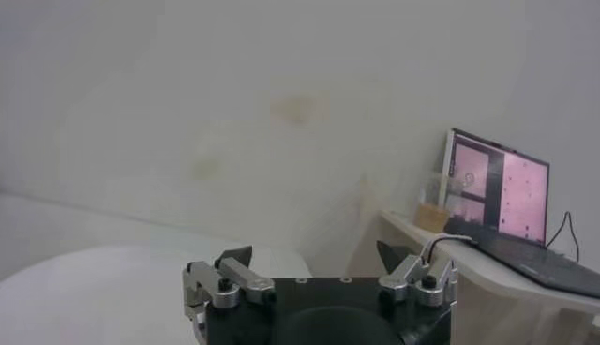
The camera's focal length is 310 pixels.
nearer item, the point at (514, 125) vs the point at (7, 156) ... The point at (7, 156)
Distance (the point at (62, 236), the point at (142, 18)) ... 0.41 m
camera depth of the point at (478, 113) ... 0.77 m
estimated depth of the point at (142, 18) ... 0.58 m
